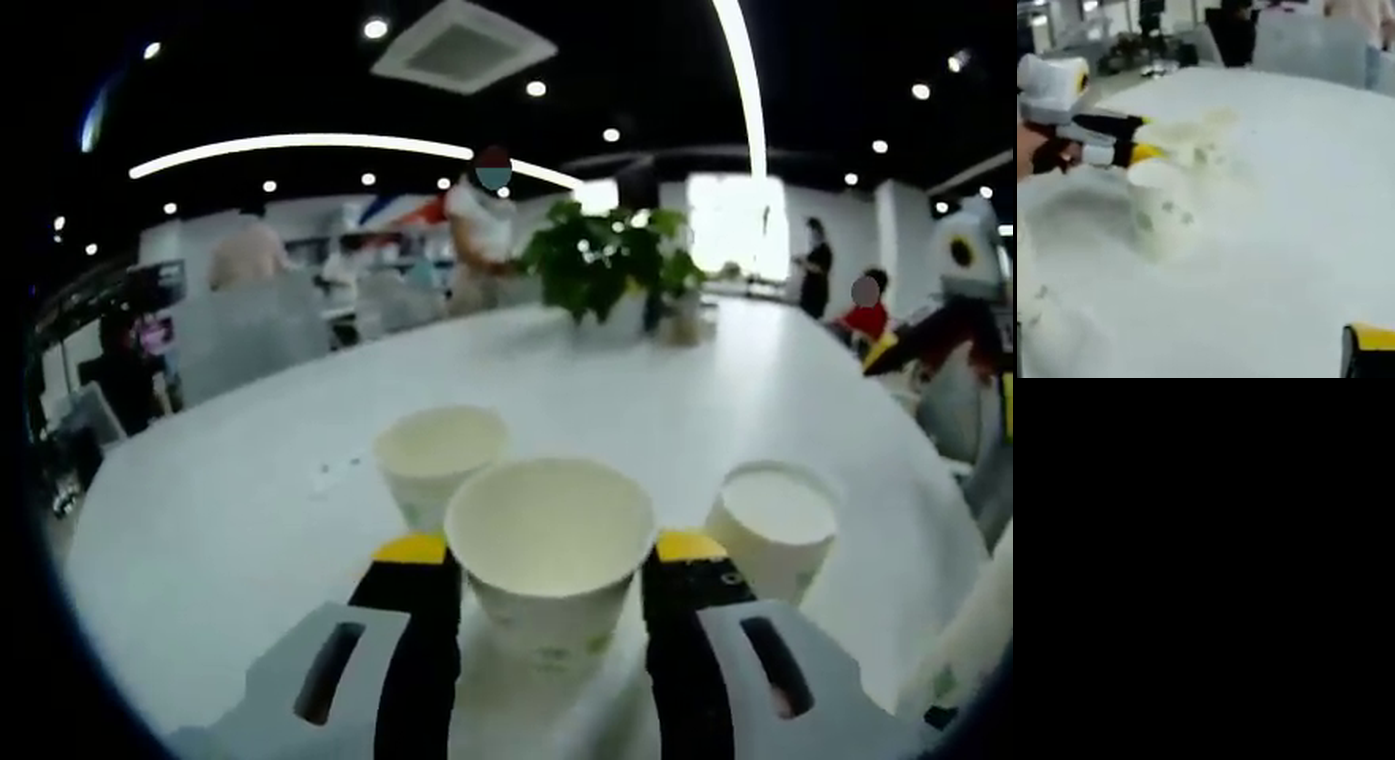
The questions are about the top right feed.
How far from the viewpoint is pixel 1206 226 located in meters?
0.318

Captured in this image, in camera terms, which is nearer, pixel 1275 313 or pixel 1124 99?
pixel 1275 313

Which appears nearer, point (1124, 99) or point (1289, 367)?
point (1289, 367)

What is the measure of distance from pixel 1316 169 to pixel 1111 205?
30.1cm

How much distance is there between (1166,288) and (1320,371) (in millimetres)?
152

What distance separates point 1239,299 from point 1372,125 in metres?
0.562

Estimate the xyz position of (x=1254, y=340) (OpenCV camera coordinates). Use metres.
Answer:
(0.040, 0.117, 0.200)

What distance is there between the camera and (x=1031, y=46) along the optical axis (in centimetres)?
432.1

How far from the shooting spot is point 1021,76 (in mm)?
228

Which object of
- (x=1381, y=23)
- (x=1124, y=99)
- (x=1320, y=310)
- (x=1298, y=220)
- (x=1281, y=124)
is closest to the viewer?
(x=1320, y=310)

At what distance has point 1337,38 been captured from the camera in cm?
87.8

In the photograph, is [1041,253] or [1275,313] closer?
[1275,313]

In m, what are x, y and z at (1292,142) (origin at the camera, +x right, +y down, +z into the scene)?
(0.156, -0.084, 0.500)

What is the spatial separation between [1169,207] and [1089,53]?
18.203 ft

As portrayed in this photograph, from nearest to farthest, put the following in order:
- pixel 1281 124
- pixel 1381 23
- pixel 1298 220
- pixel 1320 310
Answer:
pixel 1320 310
pixel 1298 220
pixel 1281 124
pixel 1381 23

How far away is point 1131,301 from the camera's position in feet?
0.770

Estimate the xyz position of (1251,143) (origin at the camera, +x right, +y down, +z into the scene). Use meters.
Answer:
(0.080, -0.079, 0.497)

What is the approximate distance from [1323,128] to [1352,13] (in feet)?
6.112

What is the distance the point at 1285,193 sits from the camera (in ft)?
1.203

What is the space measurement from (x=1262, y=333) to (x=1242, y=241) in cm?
10.9

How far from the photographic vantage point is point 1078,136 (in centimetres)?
27.3

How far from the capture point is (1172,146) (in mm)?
312

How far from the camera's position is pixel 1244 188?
1.245ft
